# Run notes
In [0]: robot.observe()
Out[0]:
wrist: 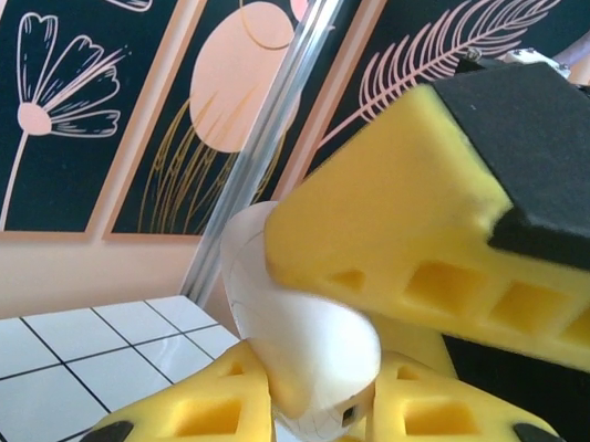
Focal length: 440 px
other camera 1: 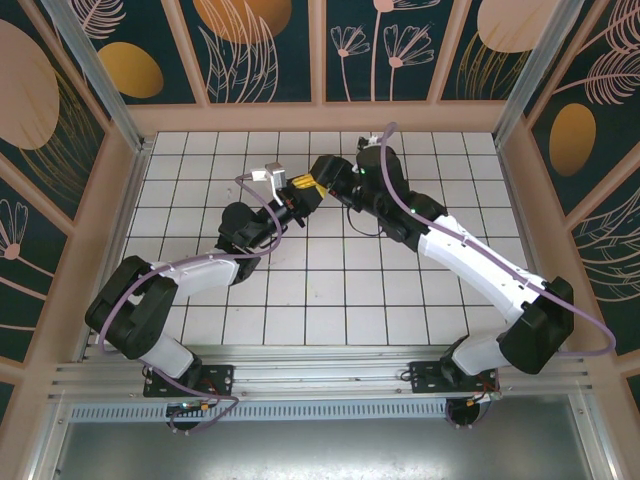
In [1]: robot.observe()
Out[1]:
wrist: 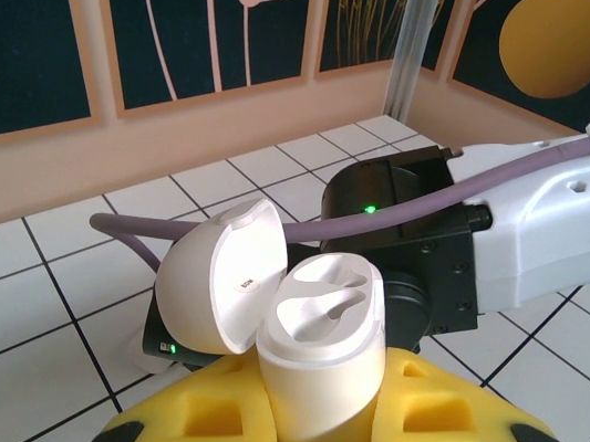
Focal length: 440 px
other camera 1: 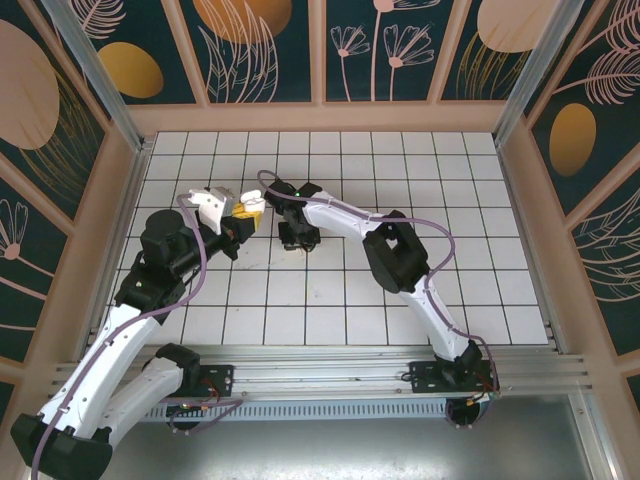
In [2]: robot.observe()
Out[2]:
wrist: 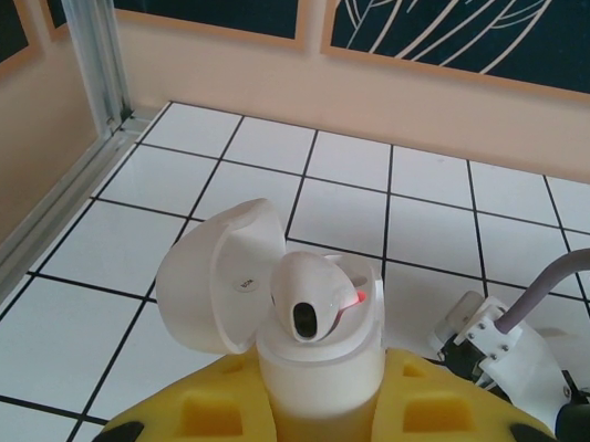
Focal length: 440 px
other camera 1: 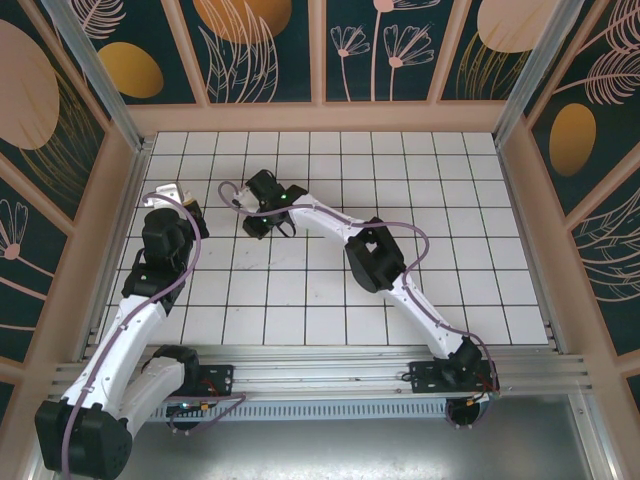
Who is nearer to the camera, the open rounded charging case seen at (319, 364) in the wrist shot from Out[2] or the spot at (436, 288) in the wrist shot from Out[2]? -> It looks like the open rounded charging case seen at (319, 364) in the wrist shot from Out[2] is nearer.
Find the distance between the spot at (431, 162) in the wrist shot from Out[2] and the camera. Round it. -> It's 22 inches away.
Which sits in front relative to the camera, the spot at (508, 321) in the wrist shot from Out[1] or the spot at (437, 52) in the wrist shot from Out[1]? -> The spot at (508, 321) in the wrist shot from Out[1] is nearer the lens.
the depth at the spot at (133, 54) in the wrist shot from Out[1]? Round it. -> Approximately 22 inches.
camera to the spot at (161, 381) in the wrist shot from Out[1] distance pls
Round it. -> Approximately 16 inches.
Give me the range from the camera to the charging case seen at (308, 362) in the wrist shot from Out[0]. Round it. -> Roughly 3 inches.
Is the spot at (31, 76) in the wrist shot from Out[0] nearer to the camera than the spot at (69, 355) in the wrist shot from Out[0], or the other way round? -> The nearer one is the spot at (31, 76) in the wrist shot from Out[0].
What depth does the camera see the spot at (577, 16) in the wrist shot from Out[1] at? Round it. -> Maybe 26 inches.
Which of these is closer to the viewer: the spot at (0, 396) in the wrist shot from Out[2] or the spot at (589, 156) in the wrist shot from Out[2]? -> the spot at (0, 396) in the wrist shot from Out[2]
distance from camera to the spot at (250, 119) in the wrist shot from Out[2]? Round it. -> About 23 inches.
